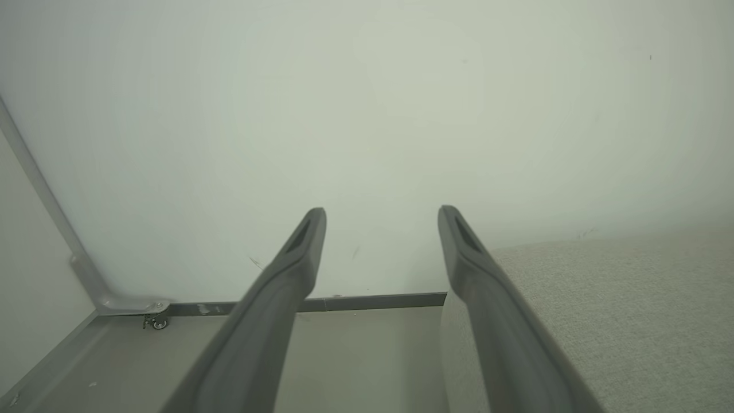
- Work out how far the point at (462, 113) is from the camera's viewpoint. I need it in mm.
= 539
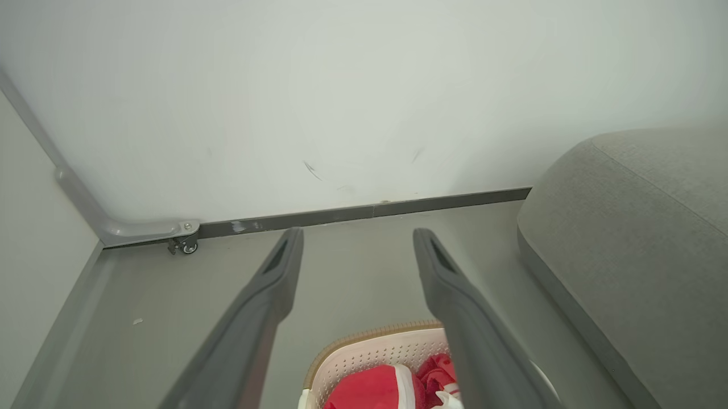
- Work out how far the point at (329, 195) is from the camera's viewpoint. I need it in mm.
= 713
